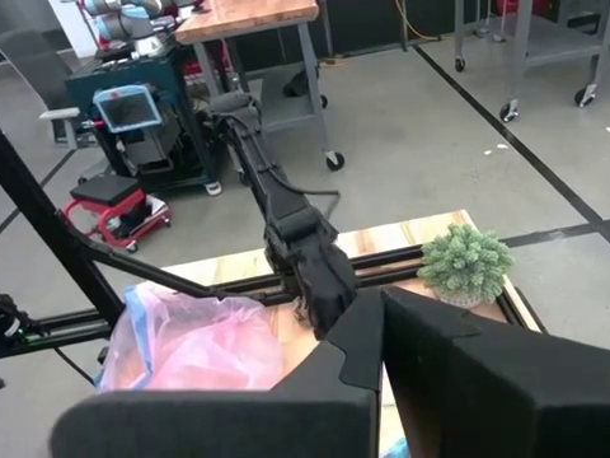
How much distance separates the camera from the spot at pixel [224, 97]? Measure in cm. Answer: 68
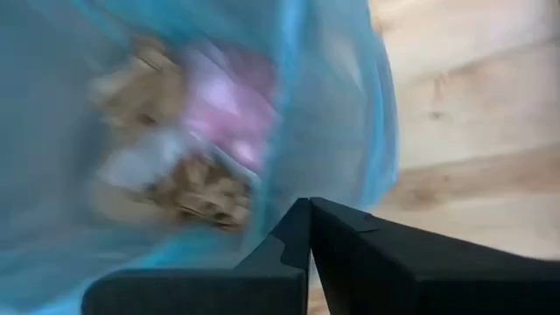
How much distance separates the camera from the spot at pixel [112, 103]? Measure in cm. Answer: 25
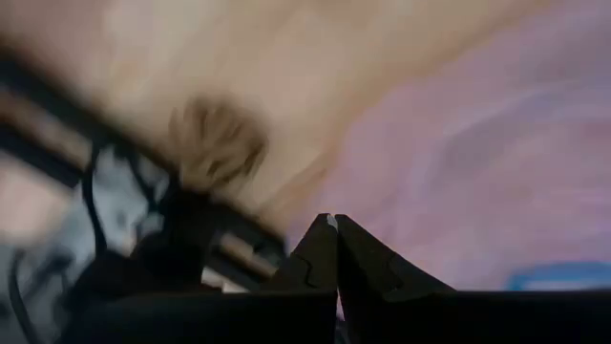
How much distance separates the camera from the spot at pixel [166, 109]? Measure in cm. Answer: 24
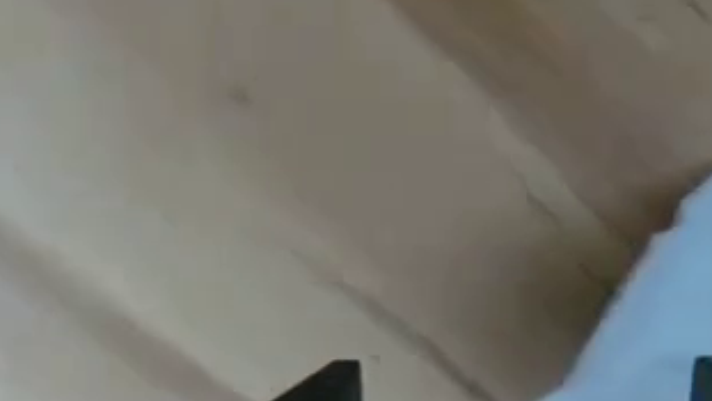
How much distance separates the camera from the spot at pixel [204, 129]? Measure in cm. Answer: 15
